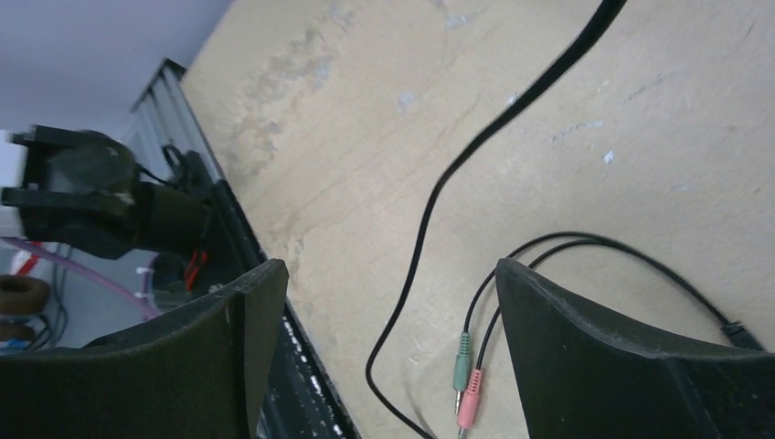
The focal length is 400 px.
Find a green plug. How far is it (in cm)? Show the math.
Position in the image: (463, 351)
Opposite edges: (455, 411), (468, 332)
Size in pixels = √((468 − 455)² + (411 − 332)²) = 80 px
Real size ≈ 4.7 cm
Depth = focal length × real size / size in pixels = 400 × 4.7 / 80 = 23.5 cm
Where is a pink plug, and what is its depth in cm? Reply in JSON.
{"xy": [466, 416], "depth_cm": 22.5}
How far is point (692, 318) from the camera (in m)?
0.182
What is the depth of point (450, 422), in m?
0.233
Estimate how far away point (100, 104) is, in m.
0.549
